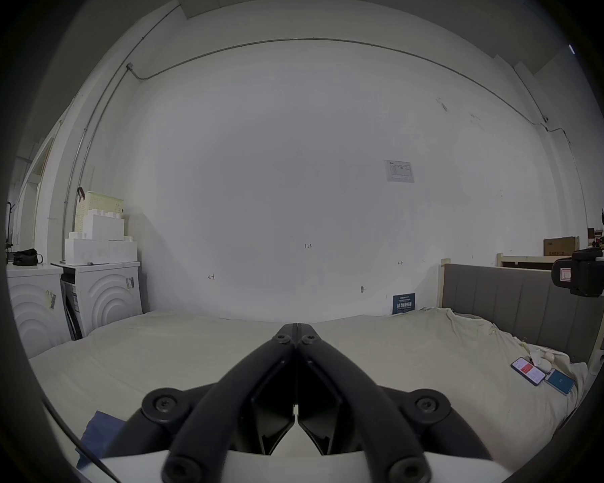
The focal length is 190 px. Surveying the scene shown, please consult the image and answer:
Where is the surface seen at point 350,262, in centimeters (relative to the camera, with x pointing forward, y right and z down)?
(115.2, 29.9, 12.7)

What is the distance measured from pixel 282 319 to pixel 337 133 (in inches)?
51.41

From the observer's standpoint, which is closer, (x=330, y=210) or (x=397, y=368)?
(x=397, y=368)

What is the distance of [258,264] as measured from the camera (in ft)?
3.787

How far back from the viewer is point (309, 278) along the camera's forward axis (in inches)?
45.16

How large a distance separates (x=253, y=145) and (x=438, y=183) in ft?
4.568

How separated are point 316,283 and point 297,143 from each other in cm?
93.5

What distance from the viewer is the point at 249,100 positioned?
122.1 cm

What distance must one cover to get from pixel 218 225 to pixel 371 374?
1162 mm

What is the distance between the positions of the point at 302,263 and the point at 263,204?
0.440 meters

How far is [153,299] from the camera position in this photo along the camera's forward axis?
3.756 feet

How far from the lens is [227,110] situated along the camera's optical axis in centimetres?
122.0

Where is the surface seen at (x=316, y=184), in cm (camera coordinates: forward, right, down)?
(117.7, 9.6, -36.4)

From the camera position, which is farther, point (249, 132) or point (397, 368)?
point (249, 132)

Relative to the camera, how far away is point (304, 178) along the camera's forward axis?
3.871 feet

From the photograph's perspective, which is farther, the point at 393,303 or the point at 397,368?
the point at 393,303

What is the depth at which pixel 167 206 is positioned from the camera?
3.884 ft

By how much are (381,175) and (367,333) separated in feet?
3.240

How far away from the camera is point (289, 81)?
1227 millimetres

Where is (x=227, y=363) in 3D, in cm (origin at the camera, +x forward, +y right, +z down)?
(57.9, -27.5, 45.3)

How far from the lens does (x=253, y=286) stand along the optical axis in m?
1.146
